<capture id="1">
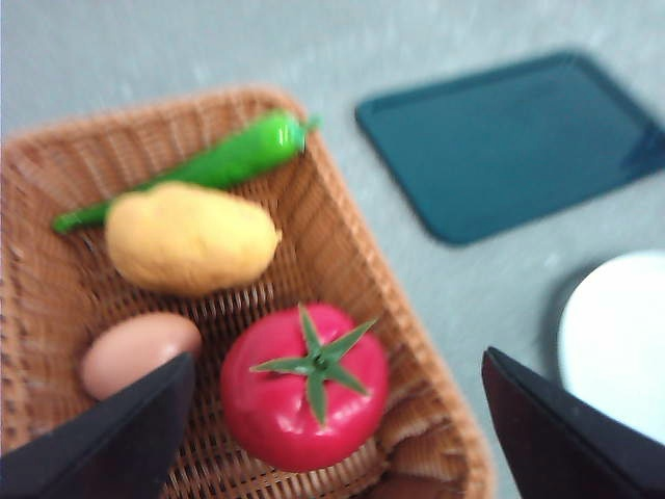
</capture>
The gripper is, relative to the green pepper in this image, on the right.
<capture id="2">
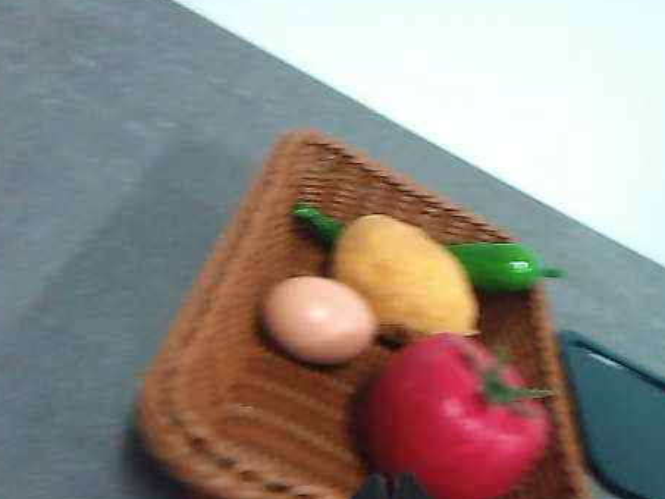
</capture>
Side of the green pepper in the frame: right.
